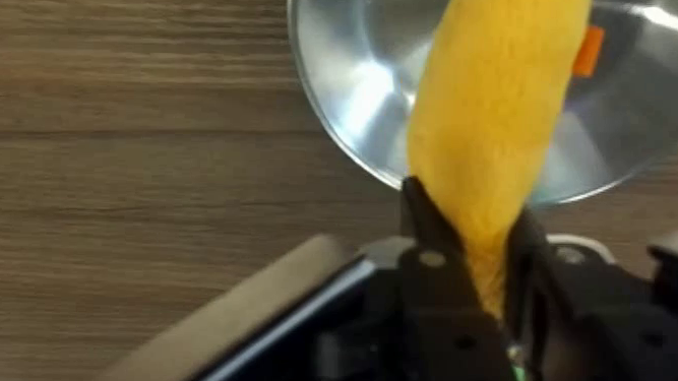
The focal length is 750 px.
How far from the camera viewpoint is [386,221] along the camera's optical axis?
11.25 inches

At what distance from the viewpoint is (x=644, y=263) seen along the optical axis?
0.962 ft

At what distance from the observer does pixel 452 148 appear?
0.15m

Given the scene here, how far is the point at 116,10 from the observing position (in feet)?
0.80

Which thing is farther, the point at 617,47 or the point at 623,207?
the point at 623,207

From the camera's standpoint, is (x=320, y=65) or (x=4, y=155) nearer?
(x=320, y=65)

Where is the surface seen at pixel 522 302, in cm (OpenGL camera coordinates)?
(2.9, -1.8, -12.0)

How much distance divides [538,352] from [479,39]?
2.77 inches

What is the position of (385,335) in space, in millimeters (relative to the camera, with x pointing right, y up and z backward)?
(7, -23, -118)

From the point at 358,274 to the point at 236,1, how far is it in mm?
149

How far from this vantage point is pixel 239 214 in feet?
0.94

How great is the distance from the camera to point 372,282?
120mm

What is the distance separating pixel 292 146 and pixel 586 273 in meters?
0.16

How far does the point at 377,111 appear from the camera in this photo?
0.806ft

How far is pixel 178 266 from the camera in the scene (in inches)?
11.85

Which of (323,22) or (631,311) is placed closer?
(631,311)
